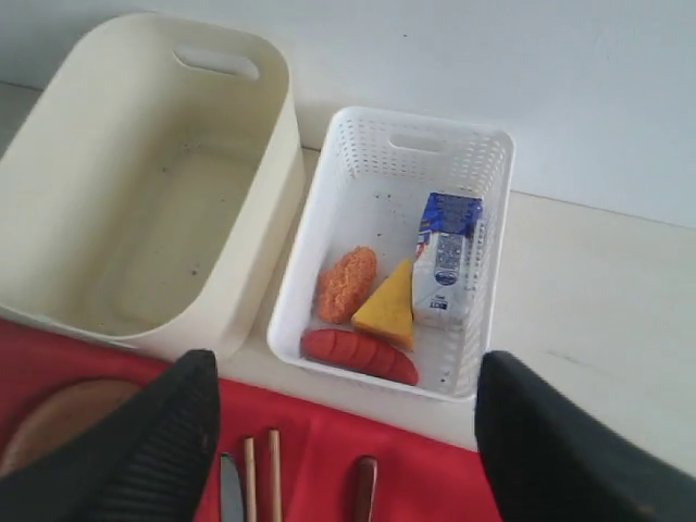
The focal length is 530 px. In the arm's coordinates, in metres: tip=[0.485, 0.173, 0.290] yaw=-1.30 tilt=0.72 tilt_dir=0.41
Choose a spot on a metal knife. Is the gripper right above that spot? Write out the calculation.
Metal knife: pixel (231, 486)
Where the gripper would land: (388, 425)
Error right in the image: about -0.120 m
Error up in the image: about -0.043 m
Image right, in the arm's axes = (cos(yaw), sin(yaw)) = (cos(-1.30), sin(-1.30)) = (0.267, -0.964)
Image up, in the arm's axes = (-sin(yaw), cos(yaw)) = (0.964, 0.267)
Move = error right * image right + error up * image up = -0.120 * (0.267, -0.964) + (-0.043) * (0.964, 0.267) = (-0.073, 0.104) m
New position = tip + move = (0.485, 0.173) + (-0.073, 0.104) = (0.412, 0.277) m
Distance to move = sqrt((-0.073)^2 + 0.104^2) = 0.127 m
Lined up (within 0.02 m)? 0.127 >= 0.02, so no
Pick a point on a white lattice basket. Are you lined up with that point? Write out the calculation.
White lattice basket: pixel (383, 160)
Where the gripper would land: (388, 425)
Error right in the image: about 0.000 m
Error up in the image: about 0.226 m
Image right, in the arm's axes = (cos(yaw), sin(yaw)) = (cos(-1.30), sin(-1.30)) = (0.267, -0.964)
Image up, in the arm's axes = (-sin(yaw), cos(yaw)) = (0.964, 0.267)
Move = error right * image right + error up * image up = 0.000 * (0.267, -0.964) + 0.226 * (0.964, 0.267) = (0.218, 0.060) m
New position = tip + move = (0.485, 0.173) + (0.218, 0.060) = (0.703, 0.233) m
Distance to move = sqrt(0.218^2 + 0.060^2) = 0.226 m
Lined up (within 0.02 m)? 0.226 >= 0.02, so no
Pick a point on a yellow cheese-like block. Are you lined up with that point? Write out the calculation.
Yellow cheese-like block: pixel (385, 315)
Where the gripper would land: (388, 425)
Error right in the image: about -0.001 m
Error up in the image: about 0.080 m
Image right, in the arm's axes = (cos(yaw), sin(yaw)) = (cos(-1.30), sin(-1.30)) = (0.267, -0.964)
Image up, in the arm's axes = (-sin(yaw), cos(yaw)) = (0.964, 0.267)
Move = error right * image right + error up * image up = -0.001 * (0.267, -0.964) + 0.080 * (0.964, 0.267) = (0.077, 0.022) m
New position = tip + move = (0.485, 0.173) + (0.077, 0.022) = (0.562, 0.195) m
Distance to move = sqrt(0.077^2 + 0.022^2) = 0.080 m
Lined up (within 0.02 m)? 0.080 >= 0.02, so no
